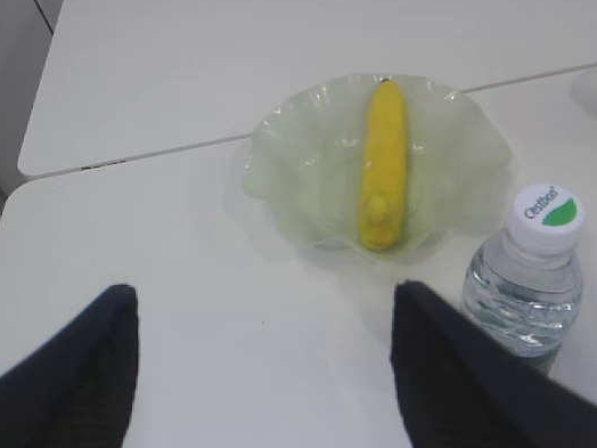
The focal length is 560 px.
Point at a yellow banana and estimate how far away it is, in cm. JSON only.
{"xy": [381, 216], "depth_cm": 39.3}
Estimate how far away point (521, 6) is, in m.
0.66
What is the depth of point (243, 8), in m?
0.78
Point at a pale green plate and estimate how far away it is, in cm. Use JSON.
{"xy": [304, 165], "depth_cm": 53.8}
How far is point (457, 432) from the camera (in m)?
0.09
